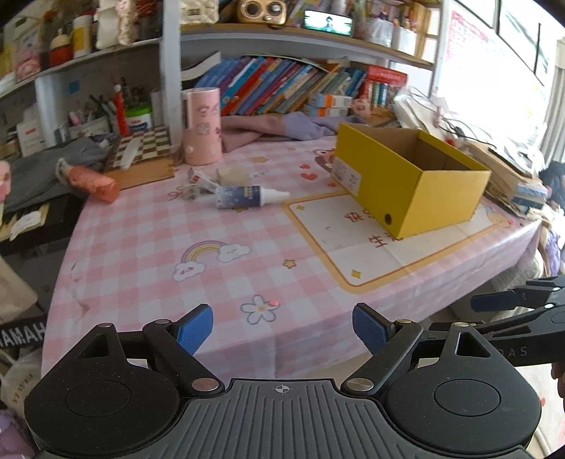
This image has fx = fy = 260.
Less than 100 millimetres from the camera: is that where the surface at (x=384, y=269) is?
no
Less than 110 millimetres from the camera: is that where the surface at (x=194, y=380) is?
yes
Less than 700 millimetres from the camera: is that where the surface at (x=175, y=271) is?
yes
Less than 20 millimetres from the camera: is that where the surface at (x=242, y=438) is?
no
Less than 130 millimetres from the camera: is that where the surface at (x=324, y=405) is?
yes
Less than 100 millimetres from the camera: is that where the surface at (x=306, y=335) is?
no
